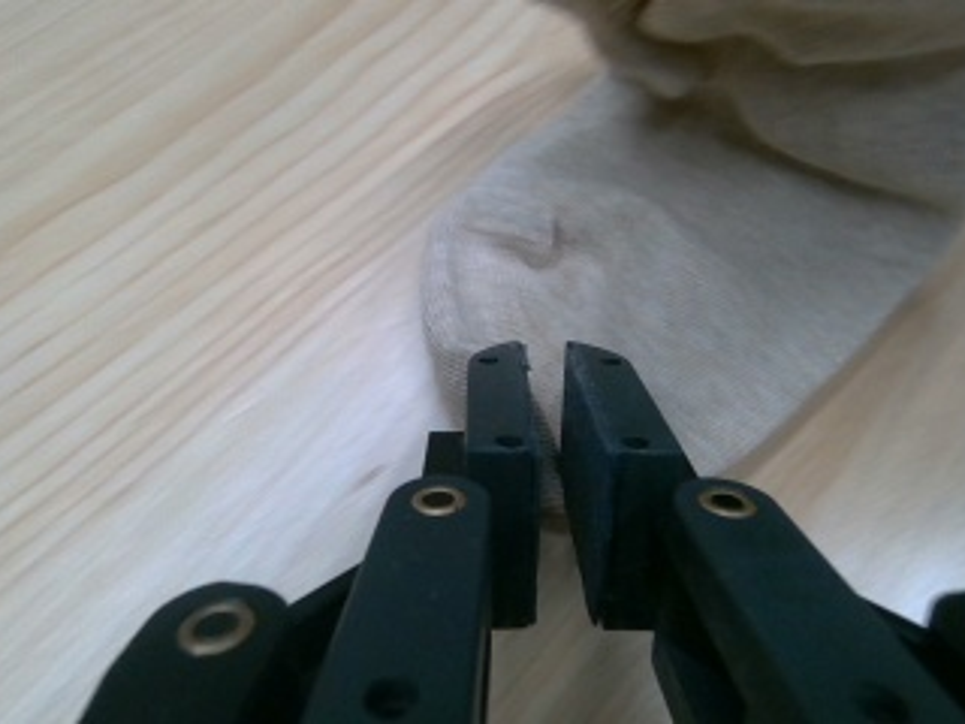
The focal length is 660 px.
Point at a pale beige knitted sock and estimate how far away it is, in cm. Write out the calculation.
Position in the image: (707, 230)
Edges: (518, 145), (934, 258)
Span in the image = sqrt((934 - 518)^2 + (258 - 145)^2) = 431 px
True span ≈ 8.2 cm
Depth = focal length * true span / span in the image = 660 * 8.2 / 431 = 12.6 cm
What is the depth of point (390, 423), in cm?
11.9
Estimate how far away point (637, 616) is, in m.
0.076
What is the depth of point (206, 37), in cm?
17.6
